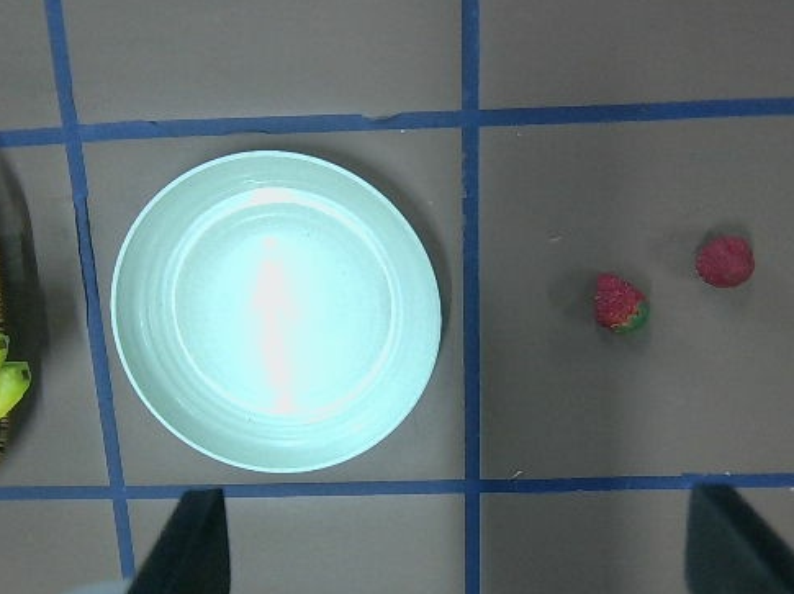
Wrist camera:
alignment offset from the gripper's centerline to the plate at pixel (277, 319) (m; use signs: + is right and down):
(-0.095, 0.028)
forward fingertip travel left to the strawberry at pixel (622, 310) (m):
0.292
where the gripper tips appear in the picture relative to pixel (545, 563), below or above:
above
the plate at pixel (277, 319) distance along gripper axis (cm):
31.4
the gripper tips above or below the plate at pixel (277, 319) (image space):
below
